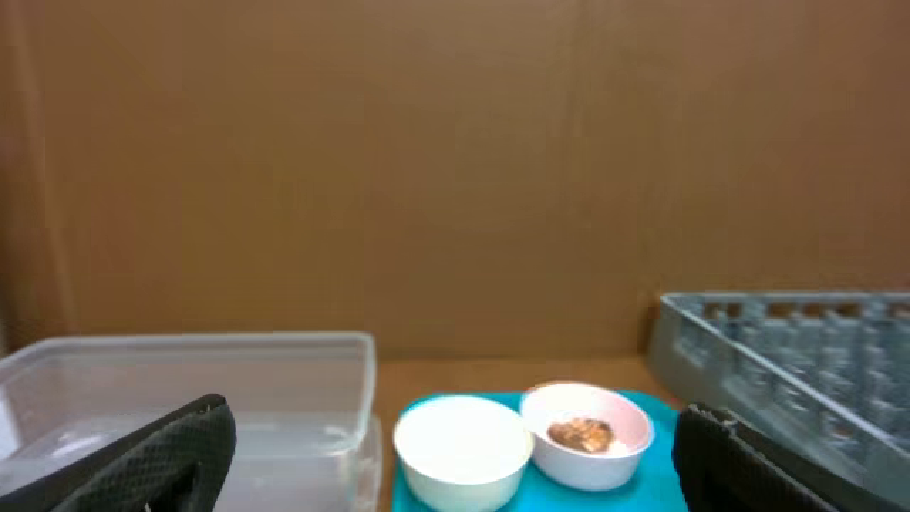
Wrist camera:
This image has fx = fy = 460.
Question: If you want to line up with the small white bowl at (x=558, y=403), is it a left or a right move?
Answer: right

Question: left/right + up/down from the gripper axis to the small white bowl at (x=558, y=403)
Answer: right: 0.107 m, down: 0.277 m

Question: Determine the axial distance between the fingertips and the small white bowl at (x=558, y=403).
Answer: 0.295 m

